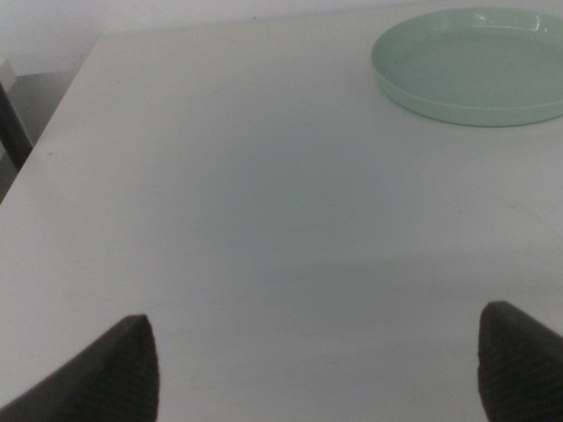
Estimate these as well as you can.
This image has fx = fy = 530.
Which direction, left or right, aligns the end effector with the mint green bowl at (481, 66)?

Right for the mint green bowl.

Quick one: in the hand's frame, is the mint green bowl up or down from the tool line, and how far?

1.8 cm up in the tool frame.

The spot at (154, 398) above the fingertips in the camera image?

No.

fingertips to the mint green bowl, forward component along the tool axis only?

The mint green bowl is 36.5 cm ahead.

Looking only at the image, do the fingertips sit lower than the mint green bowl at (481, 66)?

Yes.

